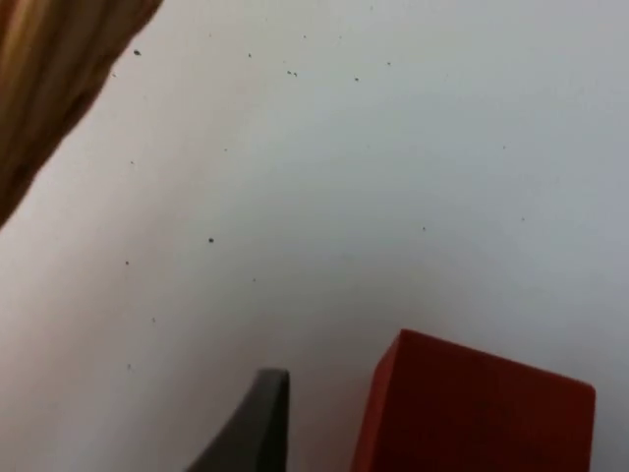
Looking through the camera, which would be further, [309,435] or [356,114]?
[356,114]

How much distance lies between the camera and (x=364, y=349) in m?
0.20

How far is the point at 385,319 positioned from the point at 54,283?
110 millimetres

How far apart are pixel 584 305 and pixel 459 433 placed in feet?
0.31

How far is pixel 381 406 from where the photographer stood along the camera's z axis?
143 millimetres

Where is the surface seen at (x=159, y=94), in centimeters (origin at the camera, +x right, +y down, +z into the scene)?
(-5.9, -6.1, 23.2)

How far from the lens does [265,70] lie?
241 millimetres

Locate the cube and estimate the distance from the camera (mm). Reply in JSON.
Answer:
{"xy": [472, 413], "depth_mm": 140}

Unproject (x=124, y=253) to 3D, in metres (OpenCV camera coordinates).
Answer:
(-0.064, 0.000, 0.204)

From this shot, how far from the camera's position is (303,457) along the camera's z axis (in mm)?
181

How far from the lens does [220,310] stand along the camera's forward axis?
19.8 cm

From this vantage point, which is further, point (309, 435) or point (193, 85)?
point (193, 85)

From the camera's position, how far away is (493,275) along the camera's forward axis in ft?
0.69

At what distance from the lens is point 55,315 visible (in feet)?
0.64

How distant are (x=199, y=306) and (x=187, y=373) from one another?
0.073ft

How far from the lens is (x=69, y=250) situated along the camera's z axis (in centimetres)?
20.3

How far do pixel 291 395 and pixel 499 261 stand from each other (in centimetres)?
8.7
